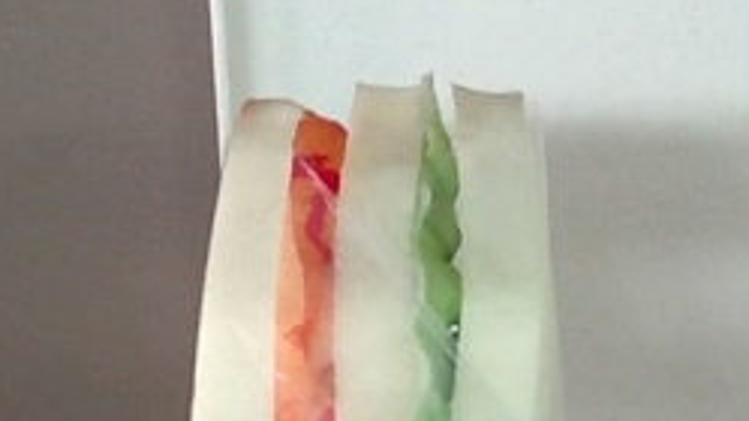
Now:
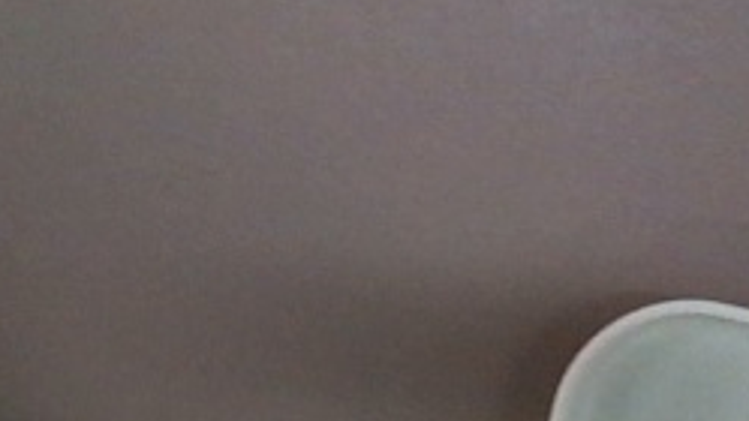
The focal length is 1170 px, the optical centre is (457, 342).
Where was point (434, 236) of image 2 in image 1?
out of view
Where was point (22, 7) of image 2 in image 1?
out of view
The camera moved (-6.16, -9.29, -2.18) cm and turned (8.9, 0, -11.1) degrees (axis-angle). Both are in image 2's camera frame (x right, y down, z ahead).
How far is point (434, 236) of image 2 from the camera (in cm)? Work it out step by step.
In image 1: out of view, so can't triangulate
Depth ≈ 29.9 cm
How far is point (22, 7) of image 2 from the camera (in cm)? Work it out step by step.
In image 1: out of view, so can't triangulate
Depth ≈ 30.2 cm
